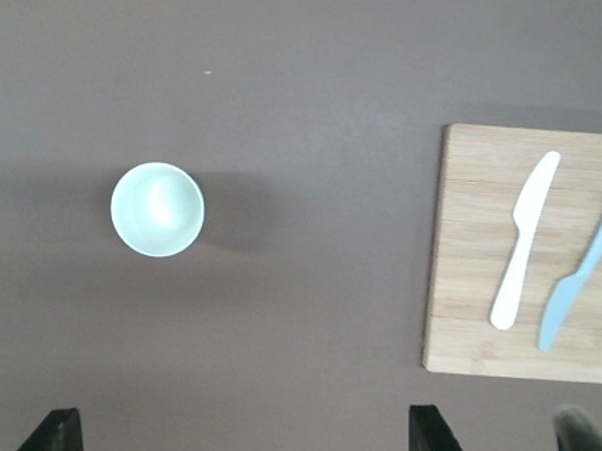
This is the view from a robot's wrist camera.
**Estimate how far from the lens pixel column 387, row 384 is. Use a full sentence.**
The z-distance from the camera to pixel column 387, row 384 is 55.2 cm.

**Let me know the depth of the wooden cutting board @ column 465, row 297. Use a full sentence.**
The estimated depth of the wooden cutting board @ column 465, row 297 from the camera is 53.2 cm.

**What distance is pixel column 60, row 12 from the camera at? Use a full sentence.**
From the viewpoint of this photo, pixel column 60, row 12 is 50.1 cm away.

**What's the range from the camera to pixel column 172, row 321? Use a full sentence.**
From the lens, pixel column 172, row 321 is about 53.8 cm away.

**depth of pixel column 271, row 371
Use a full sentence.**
The z-distance from the camera to pixel column 271, row 371 is 54.6 cm.

